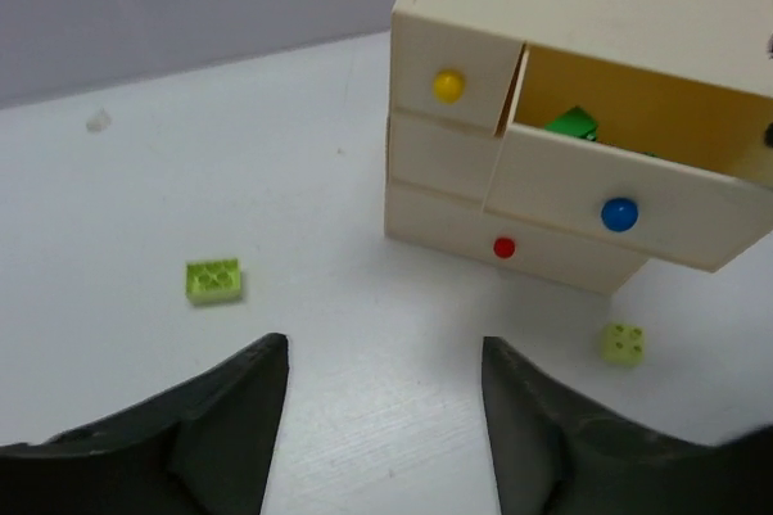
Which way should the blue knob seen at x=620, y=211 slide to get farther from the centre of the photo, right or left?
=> right
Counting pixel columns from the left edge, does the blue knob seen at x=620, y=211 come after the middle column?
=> yes
